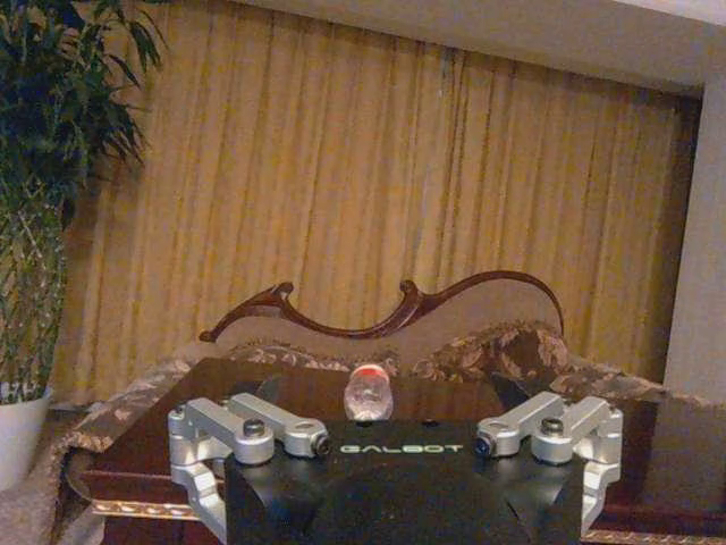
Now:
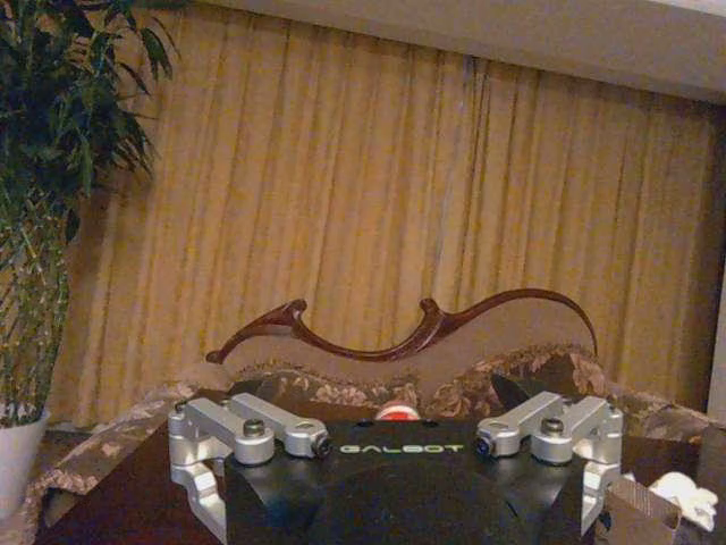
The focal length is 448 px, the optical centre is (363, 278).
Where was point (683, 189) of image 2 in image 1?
[649, 175]
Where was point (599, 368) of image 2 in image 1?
[563, 342]
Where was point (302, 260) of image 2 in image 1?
[288, 244]
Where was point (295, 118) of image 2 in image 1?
[280, 107]
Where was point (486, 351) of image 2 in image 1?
[460, 329]
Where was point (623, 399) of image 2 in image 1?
[583, 370]
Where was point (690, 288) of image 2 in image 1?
[653, 269]
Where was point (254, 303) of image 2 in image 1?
[243, 286]
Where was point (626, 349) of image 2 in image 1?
[594, 326]
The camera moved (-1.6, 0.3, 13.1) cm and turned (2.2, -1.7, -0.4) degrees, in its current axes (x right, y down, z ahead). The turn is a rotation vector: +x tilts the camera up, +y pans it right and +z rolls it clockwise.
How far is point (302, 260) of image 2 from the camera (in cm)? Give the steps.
Same point in image 1: (288, 244)
Lens distortion: small
Without the rotation = (288, 244) rotated by (-2.2, 1.7, 0.4) degrees = (302, 261)
Disparity in y = 261 - 260 = 1 px, too small to triangulate
Estimated depth ~ 240.4 cm
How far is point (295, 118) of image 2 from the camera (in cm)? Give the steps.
Same point in image 1: (280, 107)
Lens distortion: small
Without the rotation = (280, 107) rotated by (-2.2, 1.7, 0.4) degrees = (296, 127)
Disparity in y = 127 - 118 = 9 px, too small to triangulate
Estimated depth ~ 238.8 cm
